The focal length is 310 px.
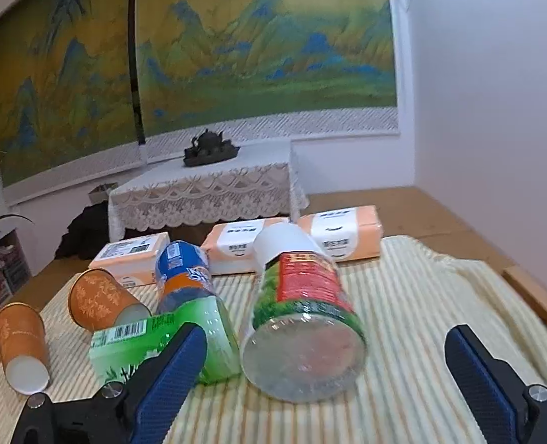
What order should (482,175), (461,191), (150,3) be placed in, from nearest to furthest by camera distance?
(482,175), (461,191), (150,3)

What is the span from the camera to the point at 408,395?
18.2 cm

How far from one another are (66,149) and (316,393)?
219.9 centimetres

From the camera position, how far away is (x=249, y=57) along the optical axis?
5.002 feet

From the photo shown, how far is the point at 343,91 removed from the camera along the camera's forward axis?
1.568 metres

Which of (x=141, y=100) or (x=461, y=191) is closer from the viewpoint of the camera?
(x=461, y=191)

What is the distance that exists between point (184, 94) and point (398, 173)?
133.6cm

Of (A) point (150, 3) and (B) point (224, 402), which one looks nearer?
(B) point (224, 402)

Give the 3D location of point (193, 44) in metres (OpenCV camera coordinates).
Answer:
(-0.487, -0.996, 1.503)

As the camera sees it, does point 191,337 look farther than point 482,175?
No

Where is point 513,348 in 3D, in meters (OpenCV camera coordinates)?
(0.211, 0.114, 0.197)

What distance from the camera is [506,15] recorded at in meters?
0.598

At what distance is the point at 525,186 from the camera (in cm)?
71.1

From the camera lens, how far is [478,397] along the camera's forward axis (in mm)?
66

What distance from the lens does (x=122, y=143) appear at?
1.702 metres

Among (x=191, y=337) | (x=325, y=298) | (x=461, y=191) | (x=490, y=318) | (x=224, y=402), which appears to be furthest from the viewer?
(x=461, y=191)

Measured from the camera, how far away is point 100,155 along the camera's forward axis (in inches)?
67.83

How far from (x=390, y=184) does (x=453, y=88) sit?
0.758 metres

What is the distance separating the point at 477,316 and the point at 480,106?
1.015 m

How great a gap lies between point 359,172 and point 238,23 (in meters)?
1.120

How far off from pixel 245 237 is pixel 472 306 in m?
0.277

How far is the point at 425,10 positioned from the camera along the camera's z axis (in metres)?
1.138

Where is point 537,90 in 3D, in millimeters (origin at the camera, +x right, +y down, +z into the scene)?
(721, -398, 572)
